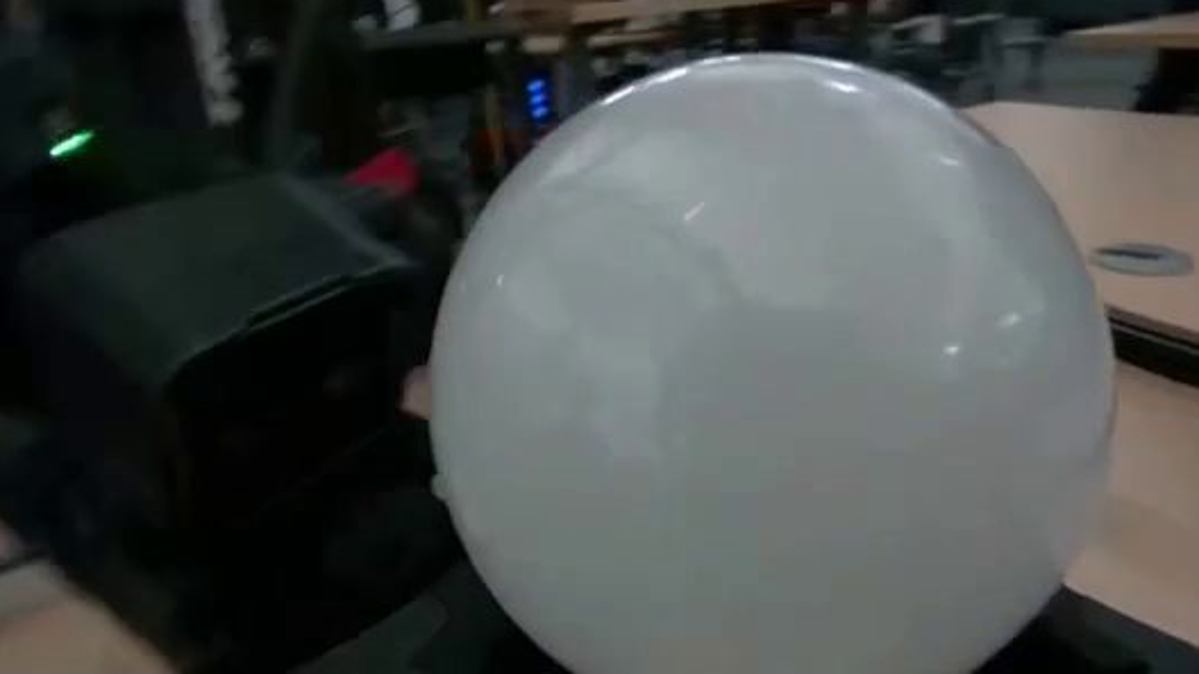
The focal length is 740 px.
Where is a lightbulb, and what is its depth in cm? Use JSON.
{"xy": [773, 361], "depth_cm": 5.4}
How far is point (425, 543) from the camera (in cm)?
15.7
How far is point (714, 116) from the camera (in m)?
0.062
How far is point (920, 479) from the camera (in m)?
0.054
